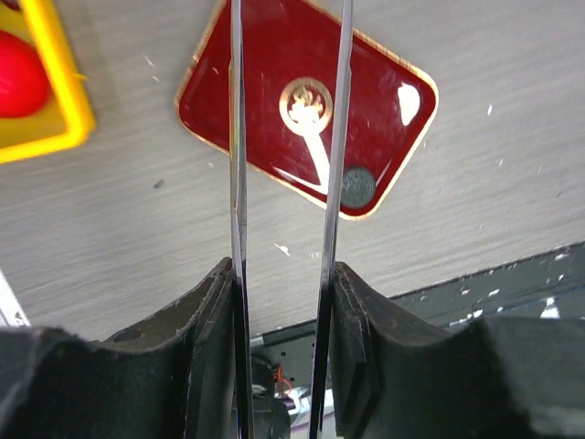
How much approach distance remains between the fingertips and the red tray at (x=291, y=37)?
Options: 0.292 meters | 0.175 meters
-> 0.292 meters
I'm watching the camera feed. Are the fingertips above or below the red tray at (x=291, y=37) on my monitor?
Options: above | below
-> below
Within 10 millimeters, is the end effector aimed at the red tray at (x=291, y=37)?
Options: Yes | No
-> No
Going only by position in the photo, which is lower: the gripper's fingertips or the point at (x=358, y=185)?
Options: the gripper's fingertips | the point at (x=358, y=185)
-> the gripper's fingertips
